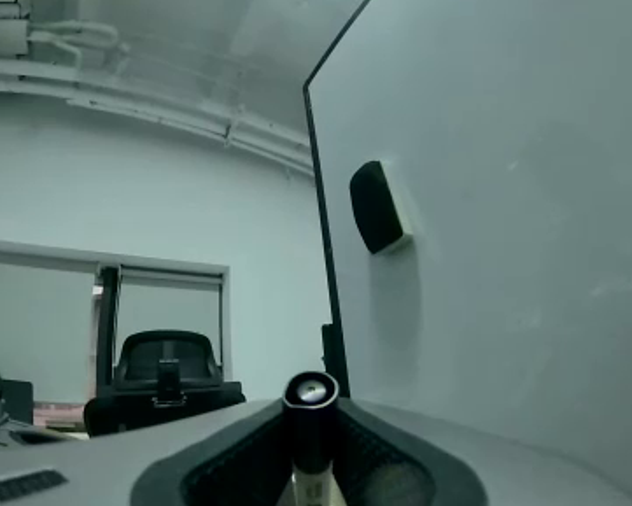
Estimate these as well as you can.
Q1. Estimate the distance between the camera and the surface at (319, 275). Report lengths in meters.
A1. 2.31

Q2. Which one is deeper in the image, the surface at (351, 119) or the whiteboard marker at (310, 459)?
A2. surface at (351, 119)

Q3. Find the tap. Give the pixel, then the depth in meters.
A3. not in frame

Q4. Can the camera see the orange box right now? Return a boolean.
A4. false

